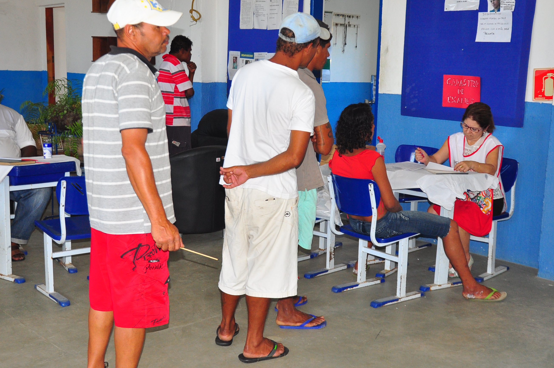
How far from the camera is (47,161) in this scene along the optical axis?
396cm

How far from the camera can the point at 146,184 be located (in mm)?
2043

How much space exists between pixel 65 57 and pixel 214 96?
11.9ft

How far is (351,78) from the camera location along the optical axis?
8228mm

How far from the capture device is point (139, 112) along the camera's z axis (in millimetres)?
2032

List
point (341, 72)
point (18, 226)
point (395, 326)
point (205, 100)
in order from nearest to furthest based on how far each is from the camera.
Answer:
point (395, 326) → point (18, 226) → point (205, 100) → point (341, 72)

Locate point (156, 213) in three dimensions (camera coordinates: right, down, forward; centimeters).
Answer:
(-43, 11, 206)

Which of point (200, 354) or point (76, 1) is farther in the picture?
point (76, 1)

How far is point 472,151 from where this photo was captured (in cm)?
425

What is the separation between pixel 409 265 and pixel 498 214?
75cm

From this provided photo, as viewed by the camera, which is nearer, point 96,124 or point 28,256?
point 96,124

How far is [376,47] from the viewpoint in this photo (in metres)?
8.48

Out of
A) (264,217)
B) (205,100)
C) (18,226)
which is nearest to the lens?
(264,217)

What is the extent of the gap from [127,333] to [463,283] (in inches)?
95.9

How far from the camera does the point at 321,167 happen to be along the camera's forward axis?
462cm

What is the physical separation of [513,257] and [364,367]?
231cm

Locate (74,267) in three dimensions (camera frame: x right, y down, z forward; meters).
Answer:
(-1.45, 0.60, 4.18)

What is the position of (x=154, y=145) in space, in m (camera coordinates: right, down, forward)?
(-0.45, -0.14, 2.16)

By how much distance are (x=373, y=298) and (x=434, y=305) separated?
37 centimetres

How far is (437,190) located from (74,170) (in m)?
2.49

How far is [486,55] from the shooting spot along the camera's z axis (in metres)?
4.59

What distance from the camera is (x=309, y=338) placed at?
10.4 feet
